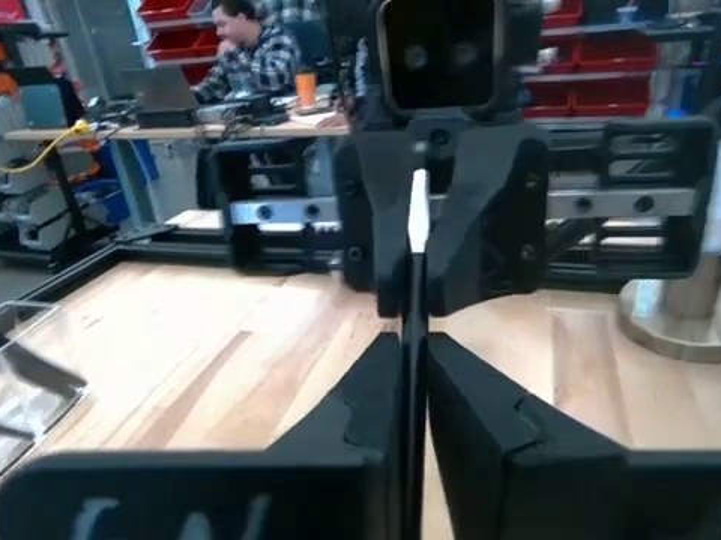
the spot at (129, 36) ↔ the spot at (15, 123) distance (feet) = 8
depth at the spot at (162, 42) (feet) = 14
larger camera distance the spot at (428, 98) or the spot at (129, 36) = spot at (129, 36)
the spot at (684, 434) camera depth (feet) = 1
